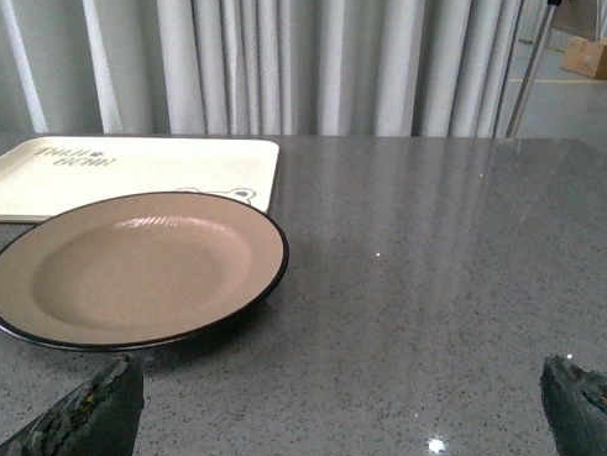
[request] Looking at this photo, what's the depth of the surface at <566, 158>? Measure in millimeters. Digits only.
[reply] 716
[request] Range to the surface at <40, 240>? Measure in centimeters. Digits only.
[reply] 40.0
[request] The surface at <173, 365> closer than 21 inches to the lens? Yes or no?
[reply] yes
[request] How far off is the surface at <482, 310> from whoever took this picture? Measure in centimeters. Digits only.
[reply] 39.4
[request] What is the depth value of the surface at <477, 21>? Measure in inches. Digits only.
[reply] 29.4
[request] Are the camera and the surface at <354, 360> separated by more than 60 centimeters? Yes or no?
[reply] no
